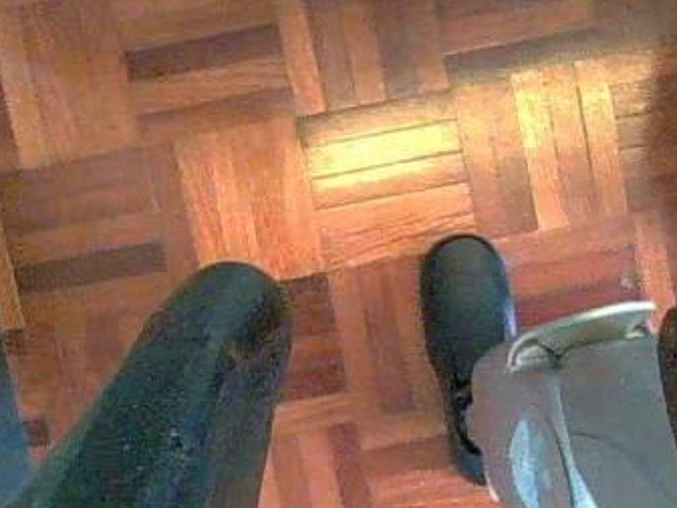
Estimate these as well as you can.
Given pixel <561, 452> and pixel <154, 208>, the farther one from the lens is pixel <154, 208>.
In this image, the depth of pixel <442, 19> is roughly 25.1 in.
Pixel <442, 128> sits 25.4 in from the camera.
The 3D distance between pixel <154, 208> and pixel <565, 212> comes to 12.9 in.
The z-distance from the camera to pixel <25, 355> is 27.0 in.
